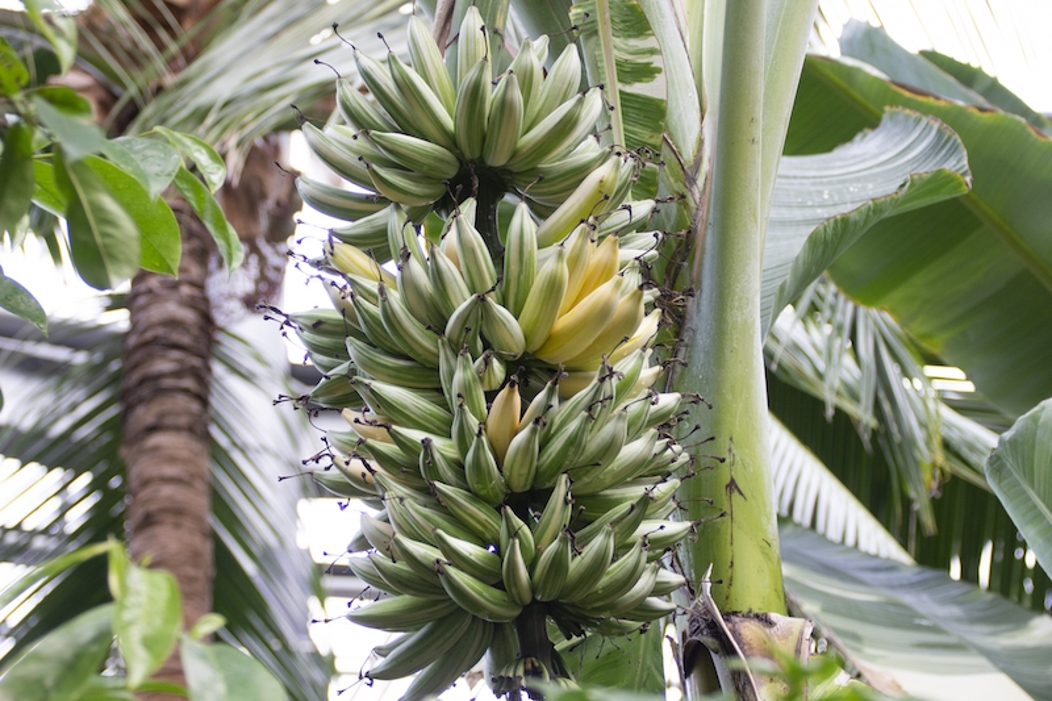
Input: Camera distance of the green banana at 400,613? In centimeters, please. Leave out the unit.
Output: 171.5
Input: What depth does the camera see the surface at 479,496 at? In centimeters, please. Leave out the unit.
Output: 170.6
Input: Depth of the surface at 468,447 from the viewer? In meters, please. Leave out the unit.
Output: 1.700
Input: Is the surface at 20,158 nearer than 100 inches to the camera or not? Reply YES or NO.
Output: YES
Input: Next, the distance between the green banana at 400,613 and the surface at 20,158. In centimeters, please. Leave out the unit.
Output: 67.8
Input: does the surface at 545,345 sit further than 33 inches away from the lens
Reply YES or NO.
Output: YES
